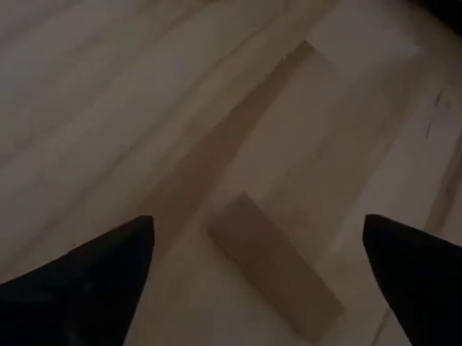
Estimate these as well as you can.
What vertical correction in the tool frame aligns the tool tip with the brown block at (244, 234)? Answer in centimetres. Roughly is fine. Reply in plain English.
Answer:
The TCP, moving up or down in the end effector's frame to center on the brown block at (244, 234), needs to go 3 cm down.
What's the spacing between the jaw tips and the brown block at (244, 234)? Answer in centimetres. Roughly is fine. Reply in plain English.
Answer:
The distance separating the brown block from the fingertips is 6 cm.
